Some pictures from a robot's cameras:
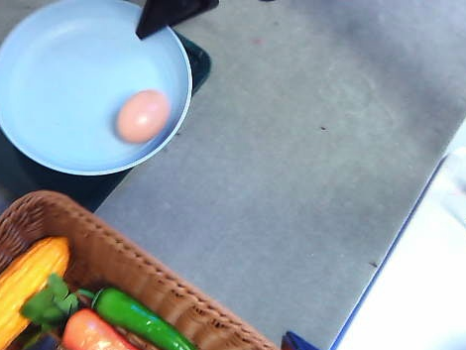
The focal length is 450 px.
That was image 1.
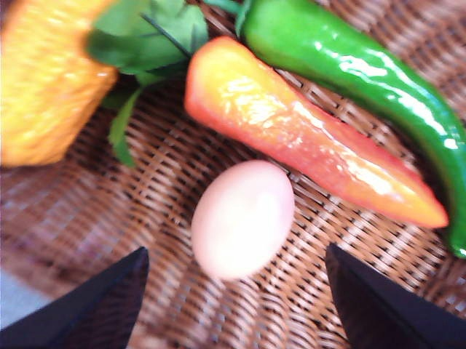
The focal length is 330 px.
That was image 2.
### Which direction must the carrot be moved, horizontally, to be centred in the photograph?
left

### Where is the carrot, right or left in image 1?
left

